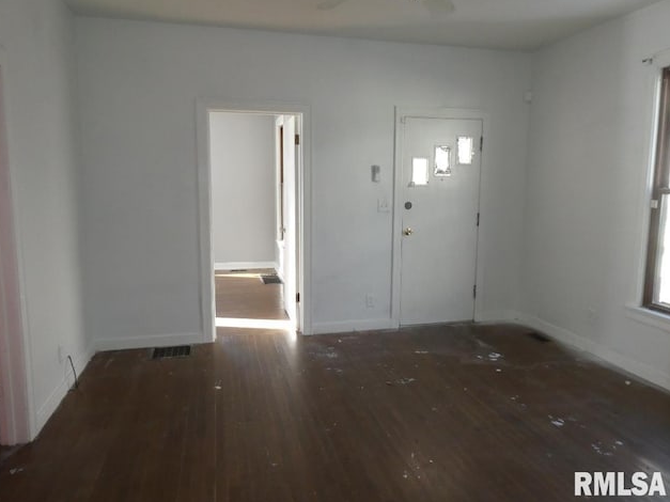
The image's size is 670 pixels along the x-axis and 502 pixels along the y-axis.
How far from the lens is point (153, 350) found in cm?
408

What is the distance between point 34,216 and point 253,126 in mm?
5328

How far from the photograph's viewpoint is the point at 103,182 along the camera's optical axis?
3915 mm

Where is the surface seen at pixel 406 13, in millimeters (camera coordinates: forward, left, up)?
(3645, -539, 1789)

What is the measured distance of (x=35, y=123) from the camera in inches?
112

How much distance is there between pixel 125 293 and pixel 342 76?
2649mm

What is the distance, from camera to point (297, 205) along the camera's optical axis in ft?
14.6

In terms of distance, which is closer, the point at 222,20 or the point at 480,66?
the point at 222,20

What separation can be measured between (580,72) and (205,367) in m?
3.95

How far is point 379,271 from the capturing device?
15.2ft

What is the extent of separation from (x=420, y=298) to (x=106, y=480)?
320 centimetres

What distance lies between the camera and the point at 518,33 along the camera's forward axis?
13.6 ft

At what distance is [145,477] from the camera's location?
7.73 ft

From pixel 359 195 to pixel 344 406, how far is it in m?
2.03

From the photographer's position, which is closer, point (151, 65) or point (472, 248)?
point (151, 65)

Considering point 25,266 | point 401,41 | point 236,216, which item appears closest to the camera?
point 25,266

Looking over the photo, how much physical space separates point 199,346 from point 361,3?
9.90ft

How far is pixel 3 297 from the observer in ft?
8.19

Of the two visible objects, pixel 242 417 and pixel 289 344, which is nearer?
pixel 242 417

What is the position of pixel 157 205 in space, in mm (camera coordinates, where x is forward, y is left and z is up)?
(4037, 1478, 378)

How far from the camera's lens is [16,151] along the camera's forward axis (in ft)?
8.38

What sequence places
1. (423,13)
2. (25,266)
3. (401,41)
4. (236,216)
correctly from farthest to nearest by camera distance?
(236,216)
(401,41)
(423,13)
(25,266)

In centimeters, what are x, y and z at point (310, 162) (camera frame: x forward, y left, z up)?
(431, 22, 78)
